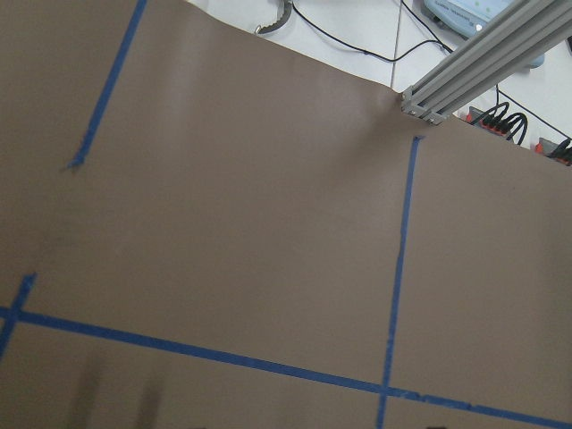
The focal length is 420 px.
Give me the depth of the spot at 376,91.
Approximately 58.9 centimetres
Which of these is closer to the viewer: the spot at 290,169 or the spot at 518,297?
The spot at 290,169
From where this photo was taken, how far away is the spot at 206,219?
Approximately 46.2 centimetres
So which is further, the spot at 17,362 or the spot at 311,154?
The spot at 311,154
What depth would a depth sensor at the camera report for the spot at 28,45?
Approximately 43.1 centimetres
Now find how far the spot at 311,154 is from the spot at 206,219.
Approximately 16.1 centimetres
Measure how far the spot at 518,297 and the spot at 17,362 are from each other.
Approximately 63.0 centimetres
